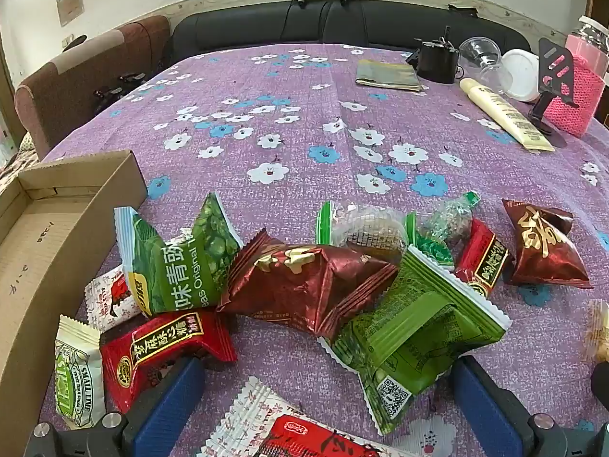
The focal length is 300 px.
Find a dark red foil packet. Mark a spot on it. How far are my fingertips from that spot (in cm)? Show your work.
Where the fingertips would meet: pixel (327, 348), depth ≈ 13.1 cm
Dark red foil packet: pixel (304, 284), depth ≈ 10.8 cm
Ahead = object depth - fingertip depth = 10.8 - 13.1 = -2.3 cm
Right of the fingertips ≈ -0.8 cm
Down from the fingertips ≈ -3.0 cm
Total distance = √(ahead² + right² + down²) = √((-2.3)² + (-0.8)² + (-3.0)²) = 3.9 cm
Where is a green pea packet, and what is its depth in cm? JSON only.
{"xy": [174, 262], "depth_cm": 9.6}
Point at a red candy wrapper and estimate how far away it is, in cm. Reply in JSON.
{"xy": [164, 349], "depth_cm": 9.8}
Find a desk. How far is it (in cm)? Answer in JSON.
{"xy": [313, 99], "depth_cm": 26.4}
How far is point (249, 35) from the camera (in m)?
0.994
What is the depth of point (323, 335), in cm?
10.5
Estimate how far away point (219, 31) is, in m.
0.982
